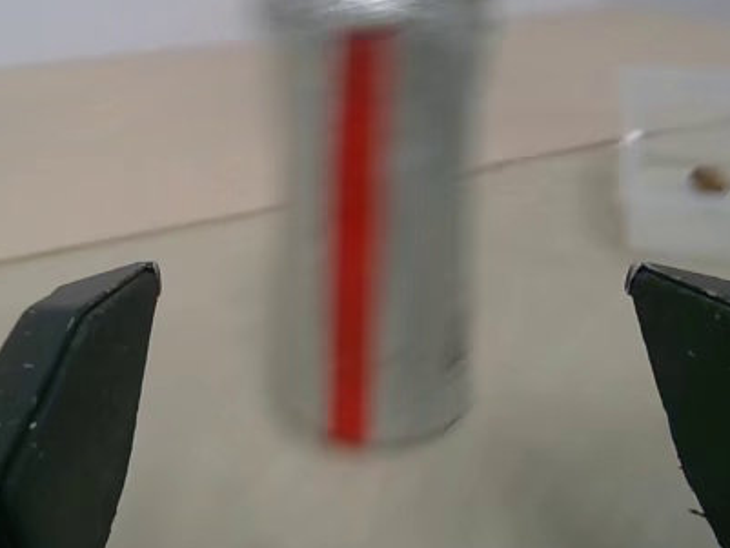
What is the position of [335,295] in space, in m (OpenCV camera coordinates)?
(-0.007, 0.005, 0.158)

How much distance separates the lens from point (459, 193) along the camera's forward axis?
158 mm

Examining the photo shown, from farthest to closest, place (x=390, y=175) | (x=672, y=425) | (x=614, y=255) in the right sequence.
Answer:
1. (x=614, y=255)
2. (x=390, y=175)
3. (x=672, y=425)

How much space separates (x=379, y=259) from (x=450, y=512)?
0.056 m

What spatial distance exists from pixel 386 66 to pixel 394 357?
0.065 metres

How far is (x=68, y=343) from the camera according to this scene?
0.071 meters

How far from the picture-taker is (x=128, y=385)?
0.293 ft

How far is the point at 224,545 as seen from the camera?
0.145m

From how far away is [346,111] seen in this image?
140 millimetres

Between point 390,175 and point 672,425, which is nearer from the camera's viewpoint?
point 672,425

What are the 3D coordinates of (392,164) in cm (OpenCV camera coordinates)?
(0.5, -2.2, 14.4)

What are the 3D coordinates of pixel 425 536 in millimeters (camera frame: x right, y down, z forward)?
(12, 53, 149)

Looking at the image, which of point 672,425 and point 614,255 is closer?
point 672,425

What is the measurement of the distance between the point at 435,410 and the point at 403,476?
0.060ft

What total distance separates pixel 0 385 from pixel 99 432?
0.014 meters

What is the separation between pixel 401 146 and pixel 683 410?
0.241ft

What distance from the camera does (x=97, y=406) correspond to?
0.250ft

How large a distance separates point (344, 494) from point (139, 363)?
0.257 feet

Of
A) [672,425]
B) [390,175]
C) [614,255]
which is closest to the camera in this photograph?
[672,425]

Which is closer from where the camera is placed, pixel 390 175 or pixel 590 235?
pixel 390 175

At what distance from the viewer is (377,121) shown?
14.0 centimetres

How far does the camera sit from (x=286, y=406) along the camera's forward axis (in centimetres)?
18.7

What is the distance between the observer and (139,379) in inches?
3.74
